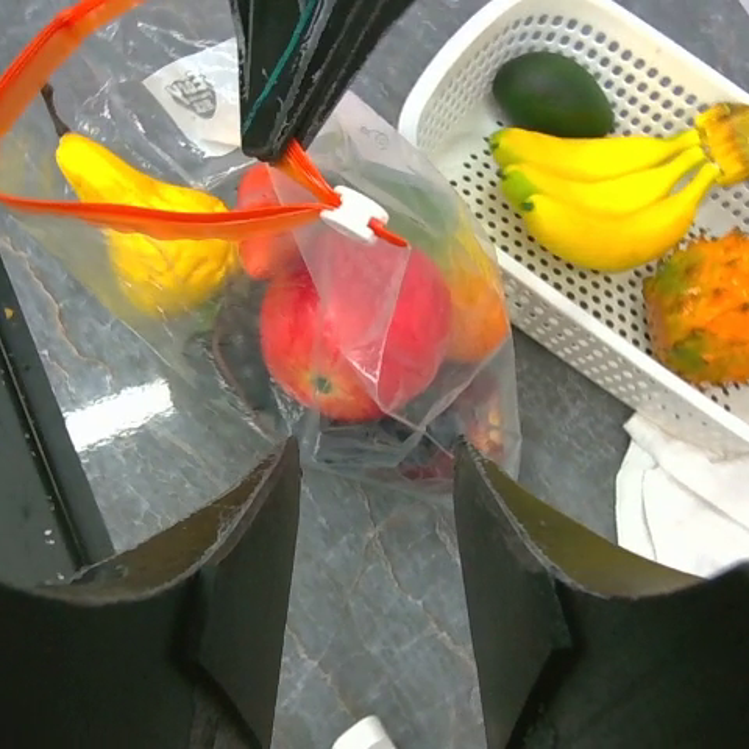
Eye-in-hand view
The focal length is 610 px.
Operator: How wide is the avocado at pixel (554, 94), so I know how far to open the claw in metres?
Robot: 0.059 metres
Operator: how long is the thing, the avocado at pixel (554, 94)
Give it in metres.
Robot: 0.083 metres
Operator: Need depth of the avocado at pixel (554, 94) from the camera. Give it in metres.
Robot: 0.442 metres
Operator: Estimate how far from the lens the pineapple at pixel (746, 305) is. Give it in metres.
Robot: 0.359 metres
